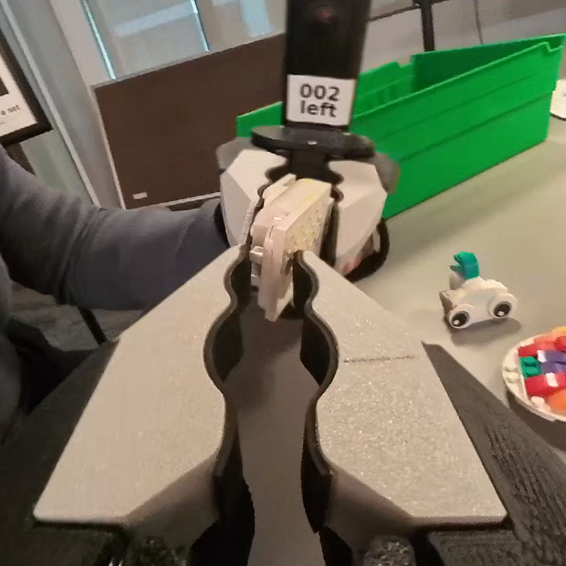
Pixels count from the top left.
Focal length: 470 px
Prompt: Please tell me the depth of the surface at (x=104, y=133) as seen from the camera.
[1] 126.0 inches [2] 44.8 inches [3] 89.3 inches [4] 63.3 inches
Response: [1]

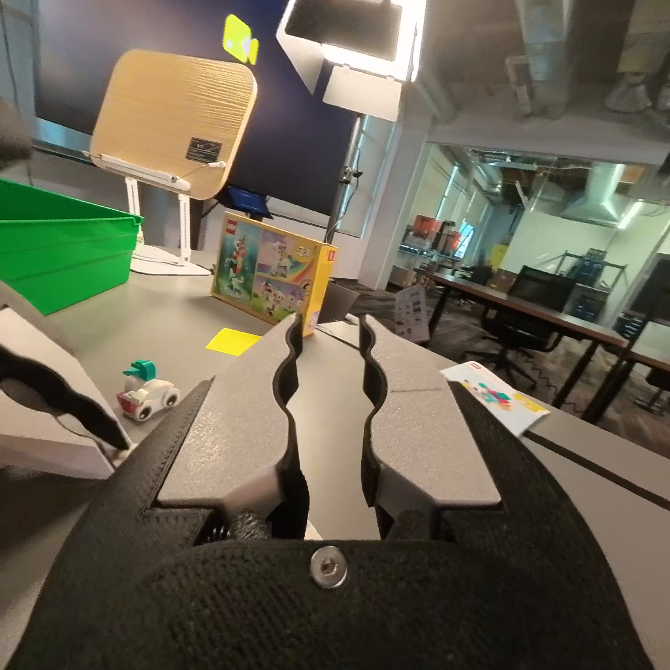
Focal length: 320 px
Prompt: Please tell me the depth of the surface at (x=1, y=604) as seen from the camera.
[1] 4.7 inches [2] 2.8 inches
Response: [1]

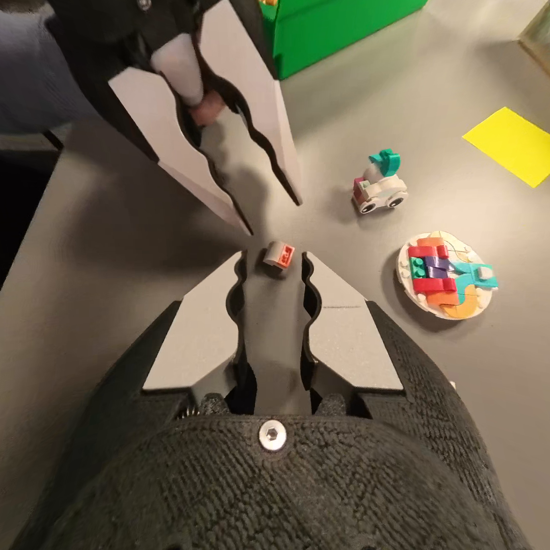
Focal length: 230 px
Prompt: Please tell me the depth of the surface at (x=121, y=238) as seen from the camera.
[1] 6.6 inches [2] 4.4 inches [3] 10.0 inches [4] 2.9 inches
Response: [1]

